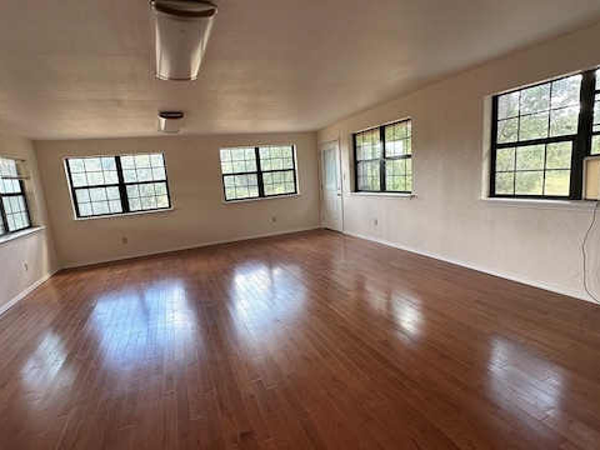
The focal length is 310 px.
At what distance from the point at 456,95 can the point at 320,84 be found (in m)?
1.77

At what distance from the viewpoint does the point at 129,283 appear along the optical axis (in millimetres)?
4705

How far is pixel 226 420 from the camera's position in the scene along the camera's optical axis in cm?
187

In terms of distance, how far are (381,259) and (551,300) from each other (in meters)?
2.17

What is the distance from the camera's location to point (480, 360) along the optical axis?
2.29 meters

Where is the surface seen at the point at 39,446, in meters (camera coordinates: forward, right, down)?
(1.72, -1.51, 1.29)

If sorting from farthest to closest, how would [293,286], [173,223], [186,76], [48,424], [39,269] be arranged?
[173,223]
[39,269]
[293,286]
[186,76]
[48,424]

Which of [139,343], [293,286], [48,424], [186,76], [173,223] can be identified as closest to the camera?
[48,424]

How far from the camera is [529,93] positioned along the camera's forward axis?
11.4 ft

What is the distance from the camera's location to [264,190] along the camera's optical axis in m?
7.38

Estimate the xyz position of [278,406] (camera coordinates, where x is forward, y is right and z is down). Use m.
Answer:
(1.97, -0.14, 1.16)

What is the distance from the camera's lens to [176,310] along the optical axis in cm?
354

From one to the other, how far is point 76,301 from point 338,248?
13.6ft

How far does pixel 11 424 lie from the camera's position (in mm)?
1907

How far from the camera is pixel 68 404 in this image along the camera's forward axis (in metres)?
2.07

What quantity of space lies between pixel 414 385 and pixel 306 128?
19.4 ft

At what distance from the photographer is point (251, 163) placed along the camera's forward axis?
722 centimetres

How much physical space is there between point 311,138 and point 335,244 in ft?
9.52

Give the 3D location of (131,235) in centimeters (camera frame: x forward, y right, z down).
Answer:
(633, -350, 23)

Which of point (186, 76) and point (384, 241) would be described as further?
point (384, 241)

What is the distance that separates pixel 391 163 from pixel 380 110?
0.91 meters

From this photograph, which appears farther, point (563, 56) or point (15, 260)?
point (15, 260)

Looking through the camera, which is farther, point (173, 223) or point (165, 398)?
point (173, 223)
